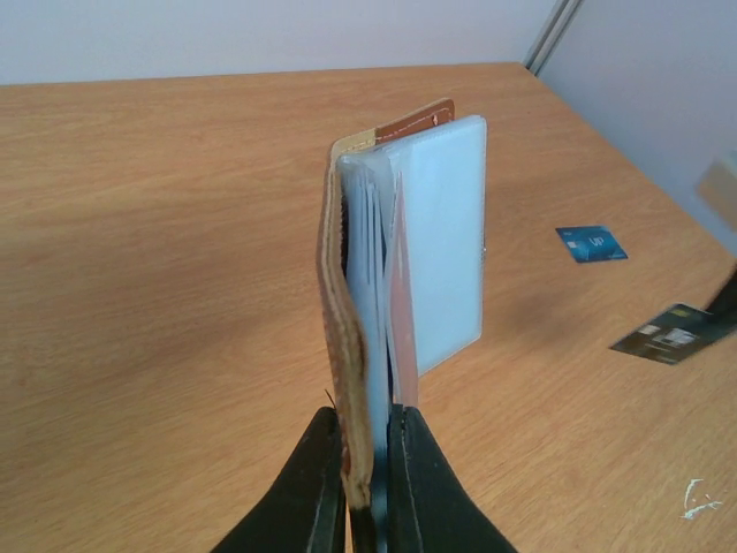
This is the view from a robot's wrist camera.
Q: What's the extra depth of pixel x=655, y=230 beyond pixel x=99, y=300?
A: 26.1cm
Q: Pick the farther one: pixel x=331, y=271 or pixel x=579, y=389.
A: pixel x=579, y=389
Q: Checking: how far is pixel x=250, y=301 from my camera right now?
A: 36.8cm
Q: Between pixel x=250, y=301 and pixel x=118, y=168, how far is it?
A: 18.7cm
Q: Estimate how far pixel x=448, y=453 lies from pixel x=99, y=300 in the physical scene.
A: 28.5cm
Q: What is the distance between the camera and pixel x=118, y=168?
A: 41.5cm
